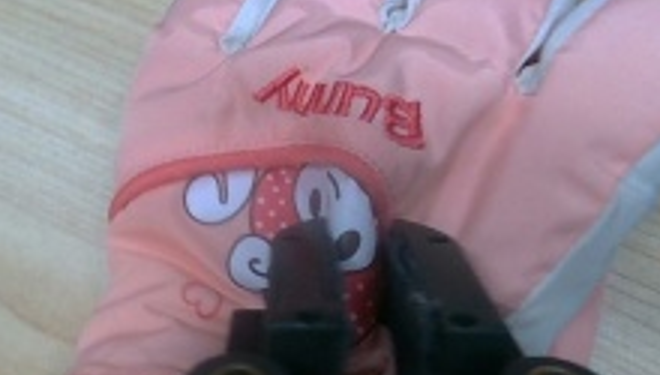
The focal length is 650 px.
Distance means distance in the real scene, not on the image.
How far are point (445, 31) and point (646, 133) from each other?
3.7cm

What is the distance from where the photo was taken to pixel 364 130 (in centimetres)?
10.4

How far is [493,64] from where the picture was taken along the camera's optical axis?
11.4 cm

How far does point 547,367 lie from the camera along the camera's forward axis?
2.86 inches

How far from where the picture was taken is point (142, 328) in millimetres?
93

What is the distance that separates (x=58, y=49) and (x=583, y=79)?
0.370ft

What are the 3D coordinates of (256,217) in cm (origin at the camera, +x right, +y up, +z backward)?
(-1.1, -0.5, -9.9)

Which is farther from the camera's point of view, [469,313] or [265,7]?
[265,7]

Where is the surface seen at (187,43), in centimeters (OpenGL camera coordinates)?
(-2.7, 2.6, -12.2)

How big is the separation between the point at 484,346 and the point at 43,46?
4.91 inches

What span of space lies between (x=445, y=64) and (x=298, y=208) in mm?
36

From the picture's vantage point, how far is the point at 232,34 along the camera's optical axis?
121 mm

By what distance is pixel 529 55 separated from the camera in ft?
0.379

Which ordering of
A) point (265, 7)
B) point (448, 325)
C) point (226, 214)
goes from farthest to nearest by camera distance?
1. point (265, 7)
2. point (226, 214)
3. point (448, 325)

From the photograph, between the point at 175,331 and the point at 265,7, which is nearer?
the point at 175,331

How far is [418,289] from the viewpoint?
3.24 inches

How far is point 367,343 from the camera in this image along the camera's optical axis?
0.310ft

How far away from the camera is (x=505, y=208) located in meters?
0.106

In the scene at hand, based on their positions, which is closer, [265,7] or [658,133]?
[658,133]

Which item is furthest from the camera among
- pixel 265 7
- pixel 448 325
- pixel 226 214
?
pixel 265 7

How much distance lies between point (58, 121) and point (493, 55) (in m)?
0.092

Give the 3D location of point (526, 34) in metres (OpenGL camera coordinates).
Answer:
(0.033, 0.026, -0.117)

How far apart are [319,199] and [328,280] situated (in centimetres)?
1.9
